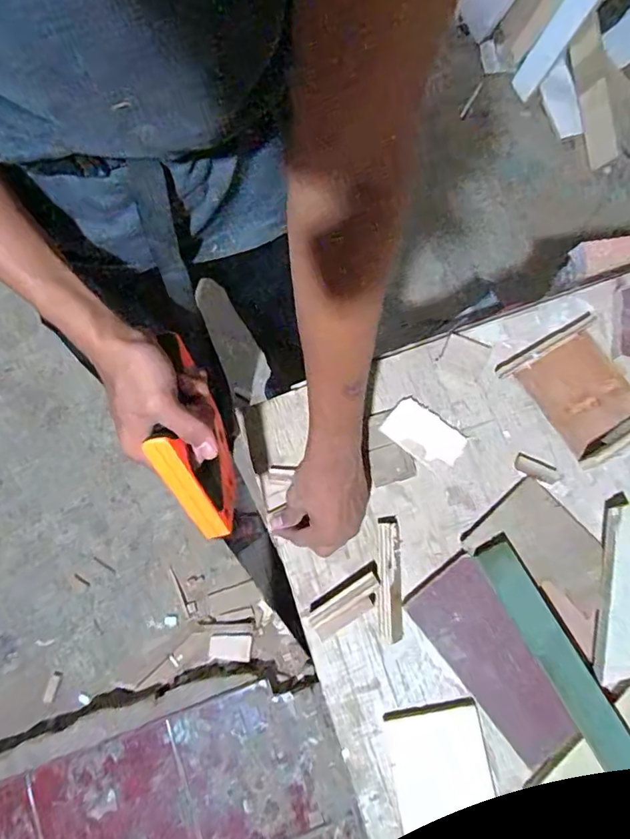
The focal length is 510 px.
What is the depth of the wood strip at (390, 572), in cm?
55.6
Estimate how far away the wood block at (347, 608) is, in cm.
55.0
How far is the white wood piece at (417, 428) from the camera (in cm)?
59.8
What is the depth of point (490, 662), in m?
0.523
